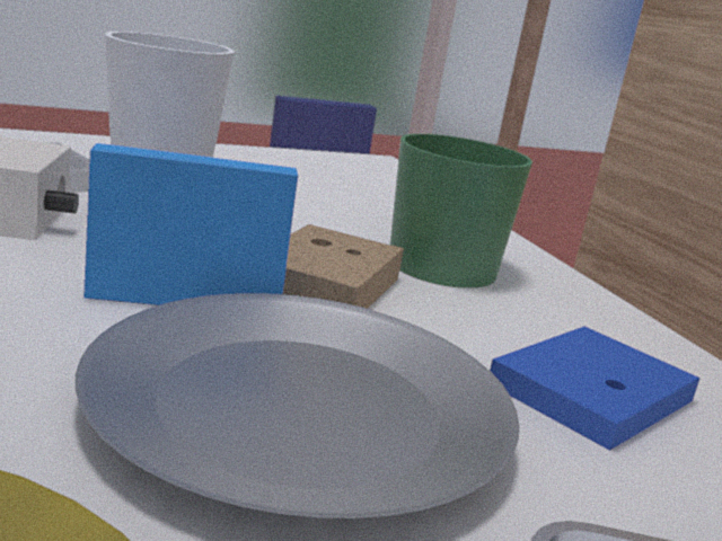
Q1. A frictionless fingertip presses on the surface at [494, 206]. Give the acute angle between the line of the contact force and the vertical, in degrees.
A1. 86 degrees

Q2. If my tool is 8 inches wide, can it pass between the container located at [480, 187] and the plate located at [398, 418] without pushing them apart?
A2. No

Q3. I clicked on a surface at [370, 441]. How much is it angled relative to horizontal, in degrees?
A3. 0 degrees

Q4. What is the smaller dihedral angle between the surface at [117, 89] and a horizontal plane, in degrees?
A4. 84 degrees

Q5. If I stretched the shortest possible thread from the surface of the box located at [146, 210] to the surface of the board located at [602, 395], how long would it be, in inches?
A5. 4 inches

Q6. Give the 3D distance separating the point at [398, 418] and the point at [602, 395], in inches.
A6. 4 inches

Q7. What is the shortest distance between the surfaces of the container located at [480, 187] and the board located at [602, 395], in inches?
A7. 3 inches

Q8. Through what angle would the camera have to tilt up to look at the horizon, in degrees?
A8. 20 degrees

